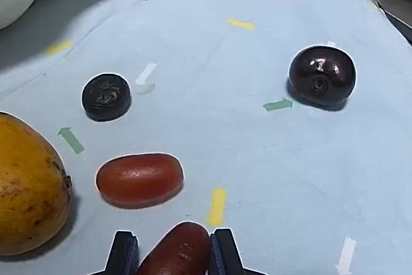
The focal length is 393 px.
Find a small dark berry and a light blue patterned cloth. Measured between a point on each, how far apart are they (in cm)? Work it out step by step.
Small dark berry: pixel (107, 97), depth ≈ 16.3 cm
Light blue patterned cloth: pixel (324, 197), depth ≈ 13.7 cm
Offset in the image plane ≈ 9.3 cm
Depth offset = 16.3 - 13.7 = 2.6 cm
Distance = √(offset in the image plane² + depth offset²) = √(9.3² + 2.6²) = 9.7 cm
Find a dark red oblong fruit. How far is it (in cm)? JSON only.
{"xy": [171, 271], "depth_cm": 10.8}
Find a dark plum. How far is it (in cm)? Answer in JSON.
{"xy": [321, 75], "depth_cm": 15.4}
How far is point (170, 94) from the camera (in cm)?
17.4
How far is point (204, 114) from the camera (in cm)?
16.5
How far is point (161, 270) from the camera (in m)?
0.108
